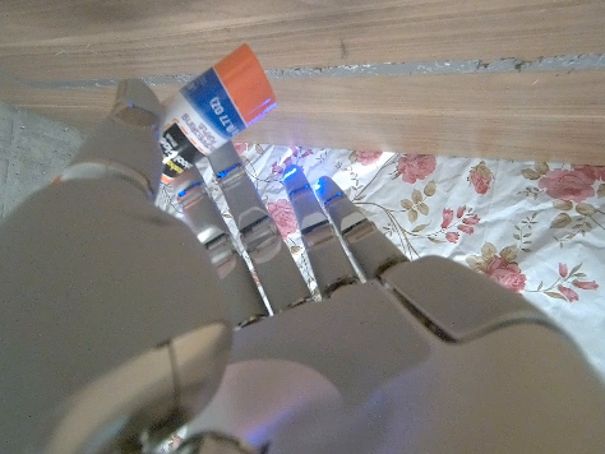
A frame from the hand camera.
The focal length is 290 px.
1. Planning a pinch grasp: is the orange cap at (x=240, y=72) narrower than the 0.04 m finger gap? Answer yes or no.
yes
